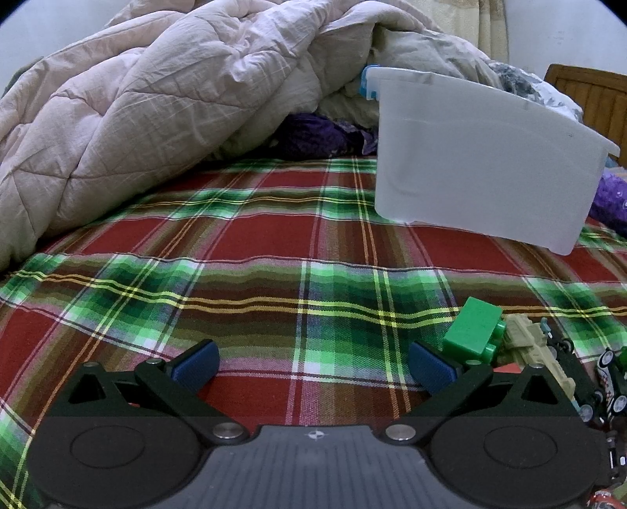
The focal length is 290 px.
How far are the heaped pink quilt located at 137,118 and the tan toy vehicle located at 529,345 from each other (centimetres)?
approx. 41.6 centimetres
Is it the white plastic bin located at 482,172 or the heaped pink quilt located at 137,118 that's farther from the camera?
the heaped pink quilt
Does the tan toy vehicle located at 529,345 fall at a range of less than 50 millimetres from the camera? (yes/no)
no
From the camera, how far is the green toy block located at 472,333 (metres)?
approx. 0.115 metres
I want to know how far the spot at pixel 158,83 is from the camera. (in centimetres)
approx. 26.1 centimetres
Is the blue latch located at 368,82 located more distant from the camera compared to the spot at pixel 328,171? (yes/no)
no
